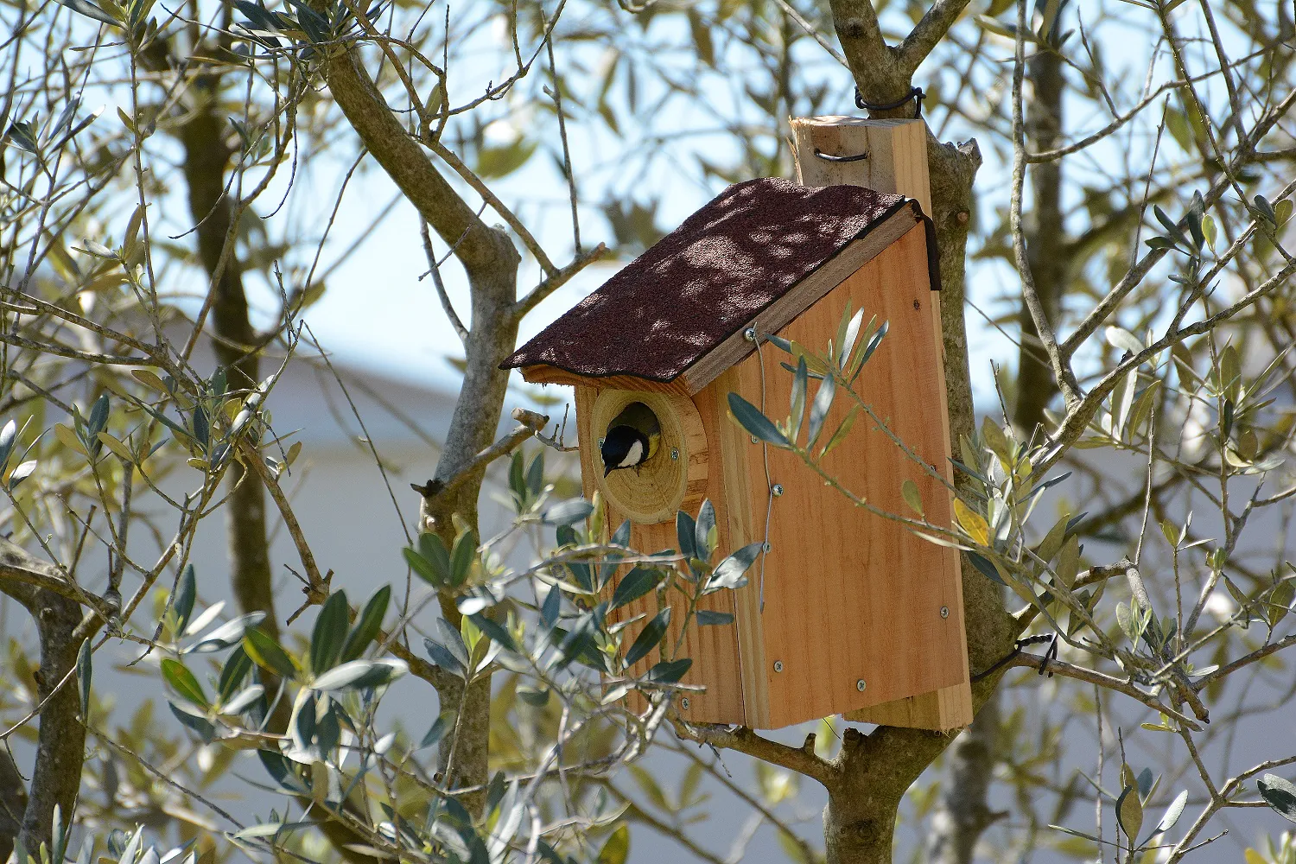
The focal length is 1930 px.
In camera coordinates, the wooden batten at pixel (x=901, y=179) has a depth of 98.2 cm.
The wooden birdhouse at pixel (x=816, y=537) sits 95.9 cm from the camera.
From the lens, the spot at (x=845, y=509) is about 96.9 cm away.
The distance from the wooden birdhouse at pixel (x=816, y=537) to the wooden batten at pixel (x=901, y=179) is 18.9 cm.
The depth of the spot at (x=737, y=312) is 92.4 cm.
